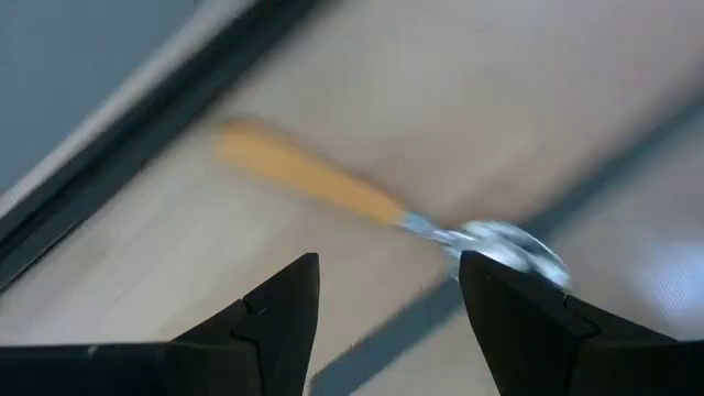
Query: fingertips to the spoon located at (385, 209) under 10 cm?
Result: yep
